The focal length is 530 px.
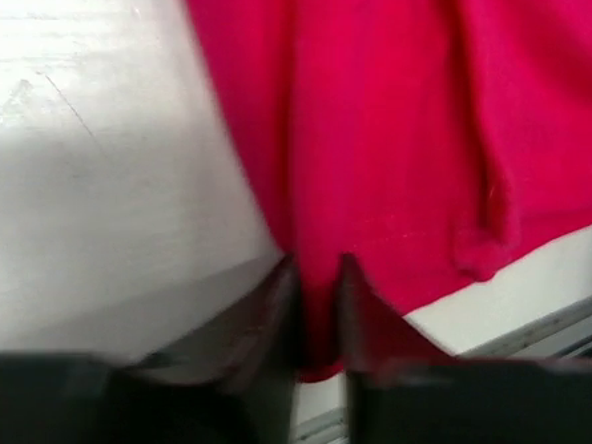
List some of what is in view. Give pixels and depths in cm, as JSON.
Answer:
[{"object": "crimson t-shirt", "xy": [450, 76], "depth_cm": 16.0}]

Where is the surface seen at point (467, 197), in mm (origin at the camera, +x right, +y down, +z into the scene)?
(57, -8, 170)

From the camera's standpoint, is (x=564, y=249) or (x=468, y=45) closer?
(x=468, y=45)

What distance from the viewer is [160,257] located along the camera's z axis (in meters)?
0.136

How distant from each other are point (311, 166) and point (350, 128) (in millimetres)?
16

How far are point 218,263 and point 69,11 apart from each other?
70mm

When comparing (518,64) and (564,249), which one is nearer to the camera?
(518,64)

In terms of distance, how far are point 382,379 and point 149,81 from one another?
0.113 metres

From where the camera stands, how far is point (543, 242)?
0.190 m

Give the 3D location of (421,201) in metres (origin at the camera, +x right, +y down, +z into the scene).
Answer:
(0.040, -0.007, 0.163)

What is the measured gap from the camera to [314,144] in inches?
5.49

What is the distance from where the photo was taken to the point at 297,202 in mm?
142

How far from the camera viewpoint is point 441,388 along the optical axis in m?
0.032

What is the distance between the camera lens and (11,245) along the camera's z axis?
12.1 centimetres

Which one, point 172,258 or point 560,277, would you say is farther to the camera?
point 560,277

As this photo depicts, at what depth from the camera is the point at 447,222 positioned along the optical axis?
0.553 feet

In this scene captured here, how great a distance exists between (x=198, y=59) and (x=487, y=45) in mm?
89

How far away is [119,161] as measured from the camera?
0.128m
